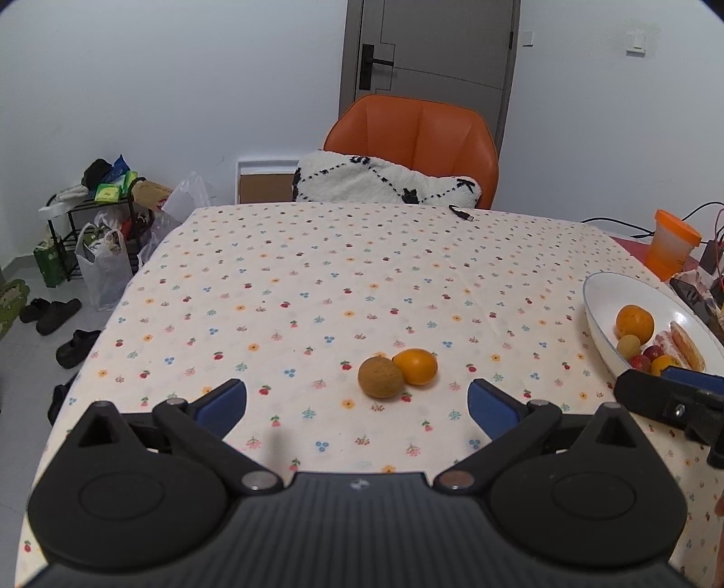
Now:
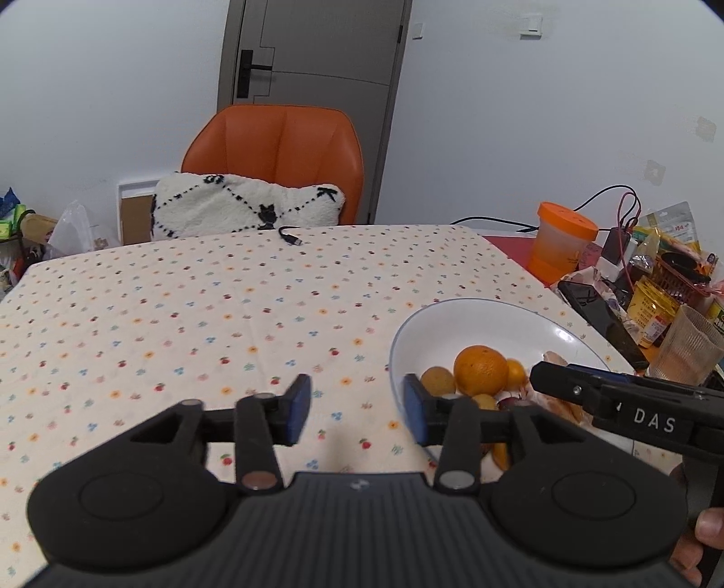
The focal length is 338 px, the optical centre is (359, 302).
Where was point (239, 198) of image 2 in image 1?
[384, 180]
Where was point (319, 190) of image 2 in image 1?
[459, 181]
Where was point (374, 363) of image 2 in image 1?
[558, 313]
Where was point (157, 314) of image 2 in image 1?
[367, 257]
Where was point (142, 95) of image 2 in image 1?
[264, 79]
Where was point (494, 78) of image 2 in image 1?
[604, 91]
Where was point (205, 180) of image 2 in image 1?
[351, 159]
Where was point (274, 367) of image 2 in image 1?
[487, 306]
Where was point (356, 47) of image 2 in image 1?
[471, 50]
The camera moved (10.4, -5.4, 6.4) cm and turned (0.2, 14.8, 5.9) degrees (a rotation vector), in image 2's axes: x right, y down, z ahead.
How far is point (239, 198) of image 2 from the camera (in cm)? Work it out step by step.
Match in image 1: (384, 180)
Lens distortion: too large to triangulate
Estimated depth ≈ 72.0 cm
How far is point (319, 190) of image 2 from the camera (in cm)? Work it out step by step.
Match in image 1: (459, 181)
Lens distortion: too large to triangulate
Estimated depth ≈ 76.3 cm
